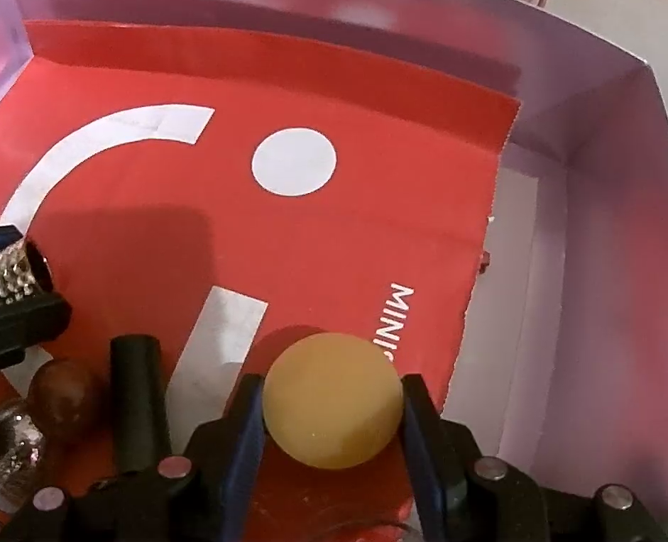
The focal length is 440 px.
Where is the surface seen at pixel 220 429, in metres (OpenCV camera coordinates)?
(-0.025, 0.035, 0.090)

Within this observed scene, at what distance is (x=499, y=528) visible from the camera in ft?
0.193

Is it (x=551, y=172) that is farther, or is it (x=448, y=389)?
(x=551, y=172)

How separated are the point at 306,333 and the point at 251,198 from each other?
55mm

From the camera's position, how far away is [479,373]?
136 millimetres

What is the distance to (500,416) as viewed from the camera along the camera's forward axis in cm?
13.1

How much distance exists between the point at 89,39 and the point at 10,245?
4.58 inches

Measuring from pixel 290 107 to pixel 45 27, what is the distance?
149 mm

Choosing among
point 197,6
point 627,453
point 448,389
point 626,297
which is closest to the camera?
point 627,453

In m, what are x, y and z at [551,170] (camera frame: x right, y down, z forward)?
(0.095, -0.044, 0.170)

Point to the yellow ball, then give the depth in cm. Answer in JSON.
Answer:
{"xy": [331, 399], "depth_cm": 11.0}

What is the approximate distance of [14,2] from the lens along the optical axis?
0.160 meters

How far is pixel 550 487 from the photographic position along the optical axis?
10.9 centimetres

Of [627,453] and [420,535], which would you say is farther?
[420,535]

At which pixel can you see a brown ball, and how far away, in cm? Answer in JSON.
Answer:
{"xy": [65, 396], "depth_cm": 10.4}

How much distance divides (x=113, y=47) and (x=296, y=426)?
0.617ft

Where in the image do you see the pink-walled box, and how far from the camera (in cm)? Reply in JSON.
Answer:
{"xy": [600, 181], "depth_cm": 13.7}

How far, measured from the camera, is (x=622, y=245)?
0.115 m

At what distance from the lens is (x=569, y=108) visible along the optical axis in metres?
0.145

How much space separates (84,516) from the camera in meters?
0.063

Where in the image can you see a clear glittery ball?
(7, 452)
